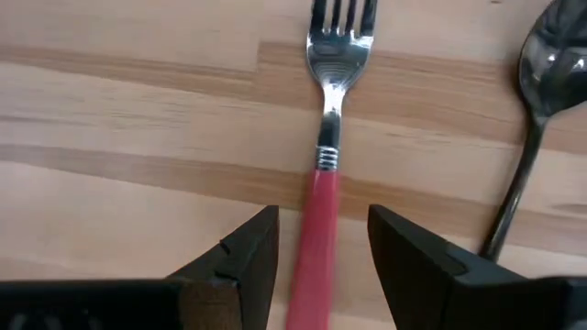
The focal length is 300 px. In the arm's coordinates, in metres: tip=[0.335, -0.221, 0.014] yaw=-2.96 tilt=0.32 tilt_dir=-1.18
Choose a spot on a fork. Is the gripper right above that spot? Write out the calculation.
Fork: at (335, 63)
Going straight down, the gripper lands at: (323, 206)
Error right in the picture: about 0.004 m
Error up in the picture: about 0.062 m
Picture right, in the arm's axes = (cos(yaw), sin(yaw)) = (cos(-2.96), sin(-2.96)) = (-0.984, -0.181)
Picture up, in the arm's axes = (-sin(yaw), cos(yaw)) = (0.181, -0.984)
Move = error right * picture right + error up * picture up = 0.004 * (-0.984, -0.181) + 0.062 * (0.181, -0.984) = (0.007, -0.062) m
Target = tip + move = (0.335, -0.221) + (0.007, -0.062) = (0.342, -0.283) m
Length of the move = sqrt(0.007^2 + (-0.062)^2) = 0.062 m
Lined up (within 0.02 m)? 0.062 >= 0.02, so no
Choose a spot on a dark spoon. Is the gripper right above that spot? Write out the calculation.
Dark spoon: at (537, 82)
Going straight down, the gripper lands at: (323, 206)
Error right in the picture: about 0.089 m
Error up in the picture: about 0.053 m
Picture right, in the arm's axes = (cos(yaw), sin(yaw)) = (cos(-2.96), sin(-2.96)) = (-0.984, -0.181)
Picture up, in the arm's axes = (-sin(yaw), cos(yaw)) = (0.181, -0.984)
Move = error right * picture right + error up * picture up = 0.089 * (-0.984, -0.181) + 0.053 * (0.181, -0.984) = (-0.078, -0.068) m
Target = tip + move = (0.335, -0.221) + (-0.078, -0.068) = (0.257, -0.289) m
Length of the move = sqrt((-0.078)^2 + (-0.068)^2) = 0.103 m
Lined up (within 0.02 m)? 0.103 >= 0.02, so no
